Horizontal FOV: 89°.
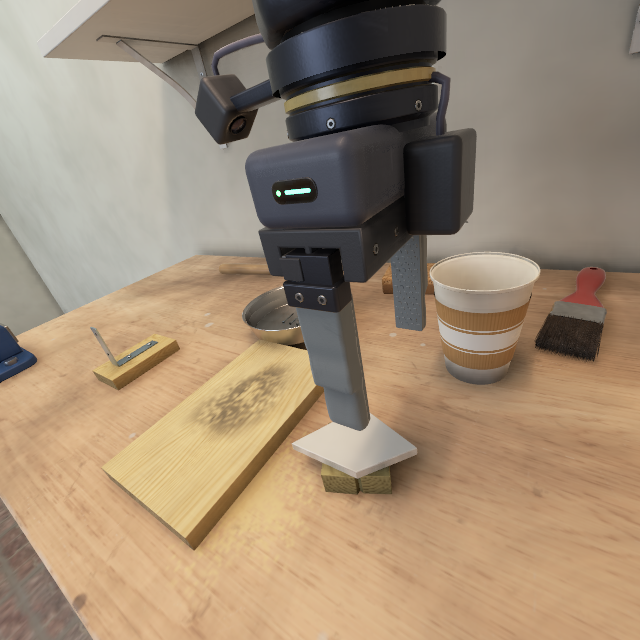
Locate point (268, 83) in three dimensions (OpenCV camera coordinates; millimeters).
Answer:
(-24, -111, 153)

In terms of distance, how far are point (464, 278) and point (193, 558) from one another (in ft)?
1.123

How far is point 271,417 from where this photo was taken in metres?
0.315

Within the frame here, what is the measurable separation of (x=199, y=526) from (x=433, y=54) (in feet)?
0.993

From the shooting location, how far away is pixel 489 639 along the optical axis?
6.73 inches

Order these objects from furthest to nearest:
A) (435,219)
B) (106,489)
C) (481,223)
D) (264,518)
(481,223)
(106,489)
(264,518)
(435,219)

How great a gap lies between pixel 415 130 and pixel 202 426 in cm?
30.4

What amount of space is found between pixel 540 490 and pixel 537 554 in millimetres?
45

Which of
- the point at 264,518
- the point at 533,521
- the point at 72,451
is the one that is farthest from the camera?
the point at 72,451

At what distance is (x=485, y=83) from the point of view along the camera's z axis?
1.488ft

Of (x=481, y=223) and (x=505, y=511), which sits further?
(x=481, y=223)

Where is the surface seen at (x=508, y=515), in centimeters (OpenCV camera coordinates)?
(12.7, 13.2, 22.0)

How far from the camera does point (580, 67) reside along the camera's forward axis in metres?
0.399

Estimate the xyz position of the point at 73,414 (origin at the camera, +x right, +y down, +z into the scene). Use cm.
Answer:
(-30.9, 11.8, 40.8)

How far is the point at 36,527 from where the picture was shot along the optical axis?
0.278 meters

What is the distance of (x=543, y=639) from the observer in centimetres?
16.7

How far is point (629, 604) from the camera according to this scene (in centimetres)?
17.3

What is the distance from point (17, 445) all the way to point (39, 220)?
1732 millimetres

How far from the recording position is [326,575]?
0.686ft

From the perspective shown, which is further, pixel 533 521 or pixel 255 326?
pixel 255 326

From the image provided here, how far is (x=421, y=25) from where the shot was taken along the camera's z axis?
10.4cm

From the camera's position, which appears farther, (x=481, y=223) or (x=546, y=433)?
(x=481, y=223)

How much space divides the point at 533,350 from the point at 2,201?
8.190 ft
